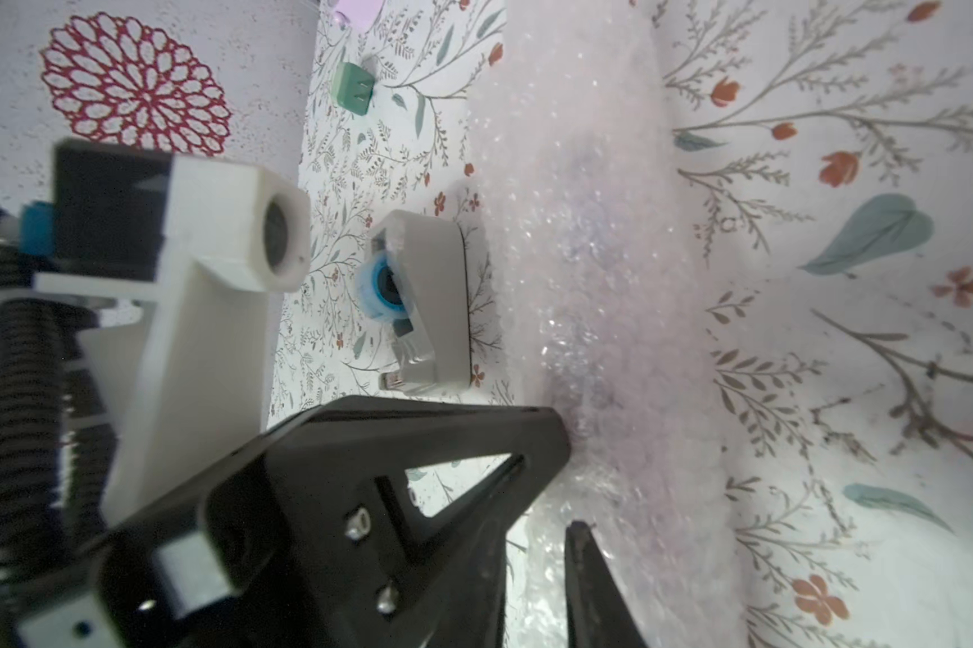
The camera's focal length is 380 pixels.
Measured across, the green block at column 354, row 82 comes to 41 mm.
